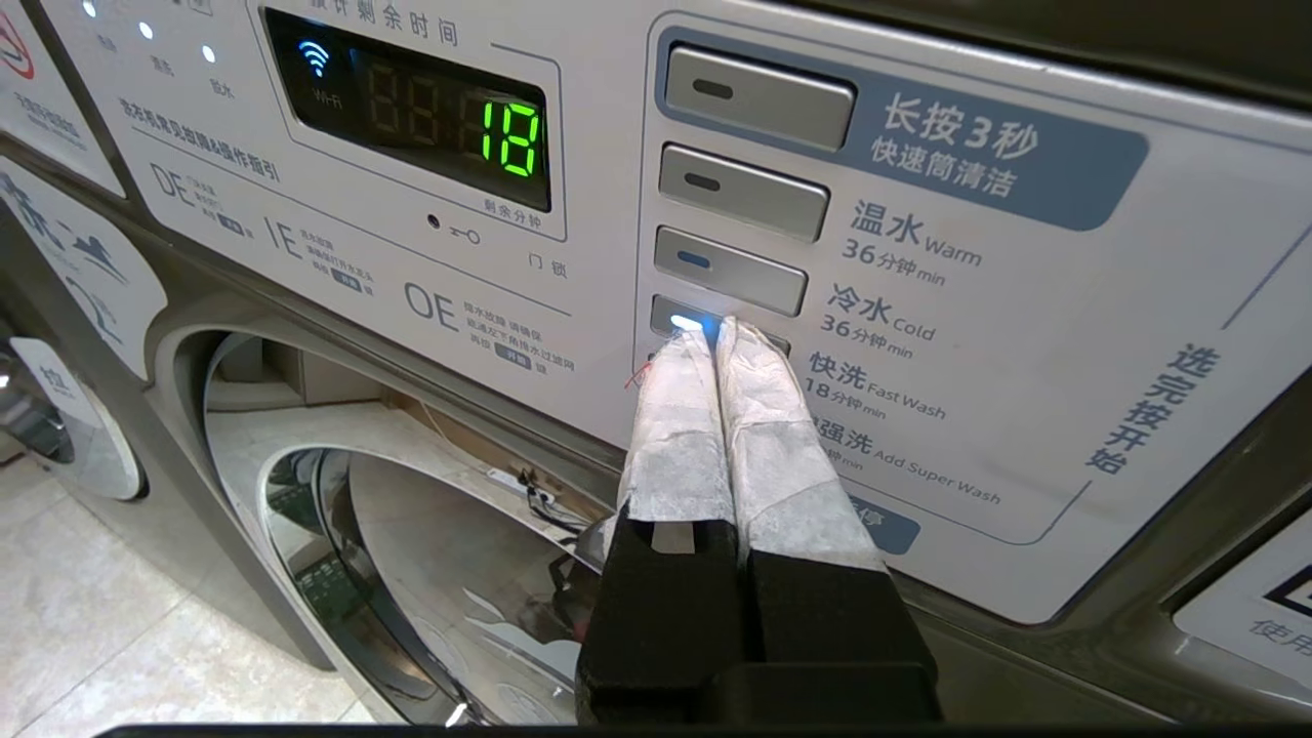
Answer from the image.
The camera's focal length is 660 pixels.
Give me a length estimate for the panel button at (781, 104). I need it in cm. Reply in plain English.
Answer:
It measures roughly 2.8 cm.
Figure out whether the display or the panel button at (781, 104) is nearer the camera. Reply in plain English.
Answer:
That's the panel button.
